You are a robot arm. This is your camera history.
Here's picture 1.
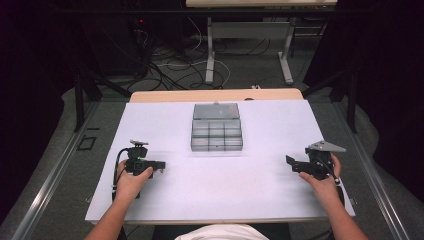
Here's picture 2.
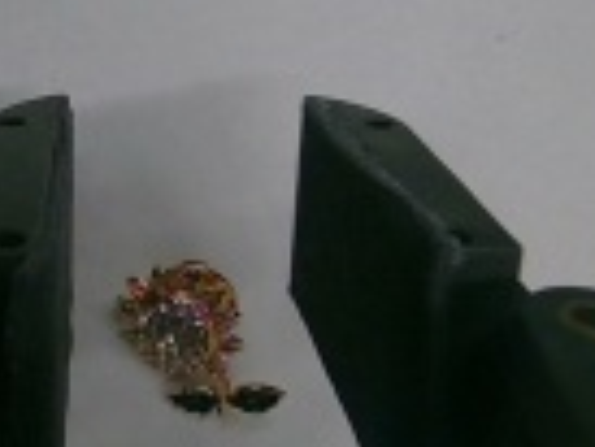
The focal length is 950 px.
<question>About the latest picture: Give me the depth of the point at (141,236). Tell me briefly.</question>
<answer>It's roughly 116 millimetres from the lens.</answer>
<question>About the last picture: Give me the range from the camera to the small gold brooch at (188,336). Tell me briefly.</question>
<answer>Somewhere near 112 millimetres.</answer>
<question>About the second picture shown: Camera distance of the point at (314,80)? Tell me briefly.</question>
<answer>That's 133 millimetres.</answer>
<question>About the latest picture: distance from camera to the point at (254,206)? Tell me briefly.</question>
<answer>About 125 millimetres from the camera.</answer>
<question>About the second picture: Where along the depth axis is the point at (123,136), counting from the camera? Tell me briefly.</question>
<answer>It's 117 millimetres away.</answer>
